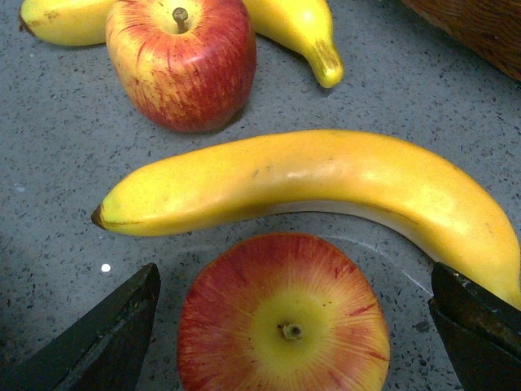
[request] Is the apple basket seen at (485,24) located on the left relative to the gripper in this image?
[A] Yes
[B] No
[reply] B
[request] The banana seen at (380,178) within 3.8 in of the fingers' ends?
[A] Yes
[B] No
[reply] A
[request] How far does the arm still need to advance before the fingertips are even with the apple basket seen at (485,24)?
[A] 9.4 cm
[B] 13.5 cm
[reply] B
